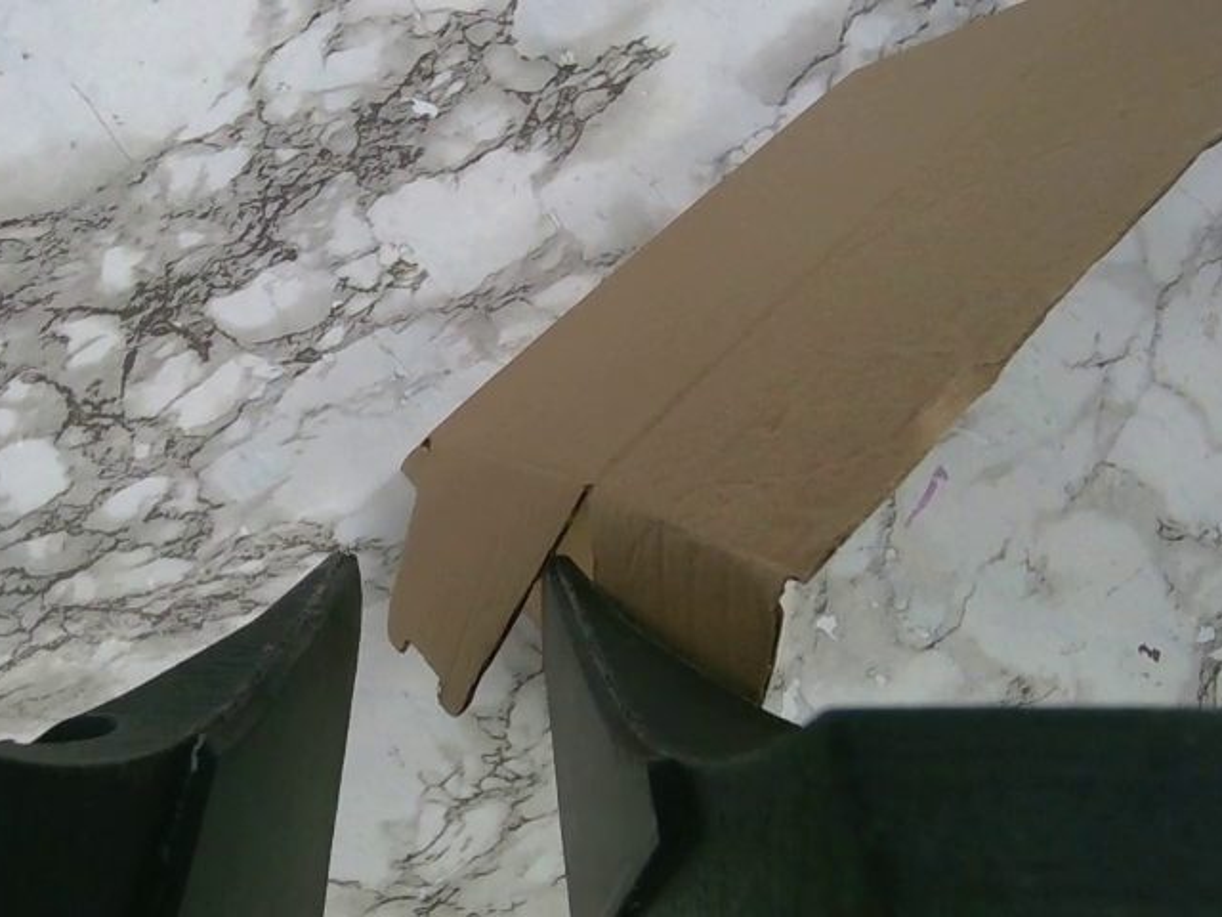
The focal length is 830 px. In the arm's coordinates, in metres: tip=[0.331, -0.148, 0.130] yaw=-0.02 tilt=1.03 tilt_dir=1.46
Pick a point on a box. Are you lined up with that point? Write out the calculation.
Box: at (697, 430)
Where the gripper would land if it went straight down: (406, 582)
Offset right in the picture ~ 0.036 m
Offset up in the picture ~ 0.021 m
Picture right, in the arm's axes = (cos(yaw), sin(yaw)) = (cos(-0.02), sin(-0.02)) = (1.000, -0.020)
Picture up, in the arm's axes = (-sin(yaw), cos(yaw)) = (0.020, 1.000)
Move = offset right * picture right + offset up * picture up = 0.036 * (1.000, -0.020) + 0.021 * (0.020, 1.000) = (0.036, 0.020) m
Target = tip + move = (0.331, -0.148) + (0.036, 0.020) = (0.367, -0.128) m
Distance to move = sqrt(0.036**2 + 0.020**2) = 0.041 m
Lined up (within 0.02 m)? 0.041 >= 0.02, so no
